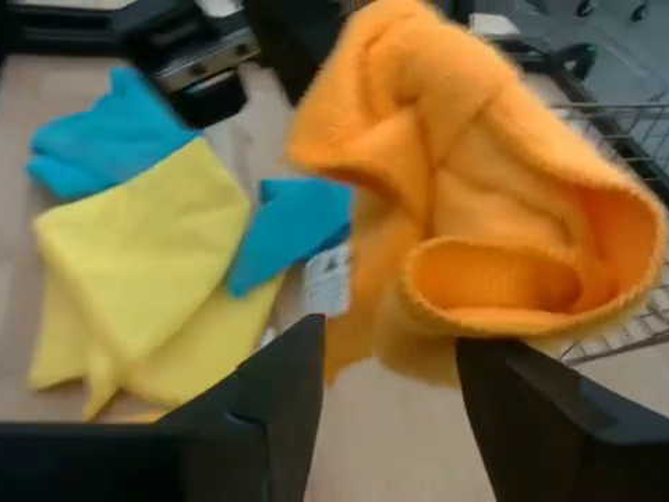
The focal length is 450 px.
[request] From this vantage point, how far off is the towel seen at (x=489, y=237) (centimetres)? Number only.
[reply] 9.9
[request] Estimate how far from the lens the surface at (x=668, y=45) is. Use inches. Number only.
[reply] 122.5
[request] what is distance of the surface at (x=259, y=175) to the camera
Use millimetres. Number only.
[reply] 446
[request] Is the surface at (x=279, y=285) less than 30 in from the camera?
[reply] yes
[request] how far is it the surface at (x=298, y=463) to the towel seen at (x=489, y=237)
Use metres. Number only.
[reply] 0.061
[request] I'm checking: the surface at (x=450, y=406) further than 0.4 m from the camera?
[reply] no
